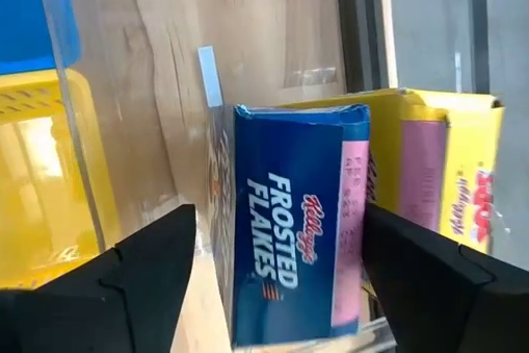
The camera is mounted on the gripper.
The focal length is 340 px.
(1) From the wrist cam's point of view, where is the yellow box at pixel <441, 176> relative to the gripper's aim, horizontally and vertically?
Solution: Roughly 1.9 inches right and 0.6 inches up.
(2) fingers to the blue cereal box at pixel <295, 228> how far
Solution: I estimate 0.6 inches.
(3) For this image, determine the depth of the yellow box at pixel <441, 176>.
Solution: Estimated at 4.1 inches.
